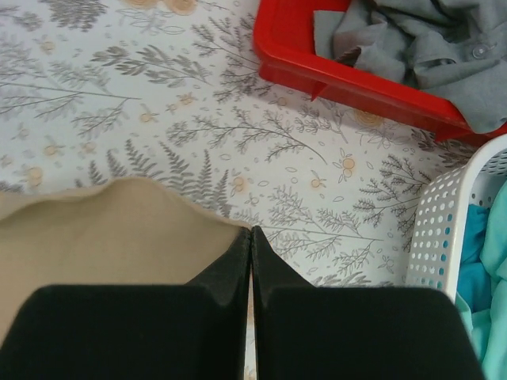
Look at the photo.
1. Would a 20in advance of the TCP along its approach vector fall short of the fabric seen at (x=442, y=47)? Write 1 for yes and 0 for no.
0
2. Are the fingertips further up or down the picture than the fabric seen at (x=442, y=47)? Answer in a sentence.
In the picture, the fingertips appear further down.
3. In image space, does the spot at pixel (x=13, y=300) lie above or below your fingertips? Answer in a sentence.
The spot at pixel (x=13, y=300) appears below the fingertips in the photo.
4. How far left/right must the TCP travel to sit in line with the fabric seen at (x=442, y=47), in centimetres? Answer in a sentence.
The left-right offset of the fabric seen at (x=442, y=47) with respect to the end effector is 16.9cm to the right.
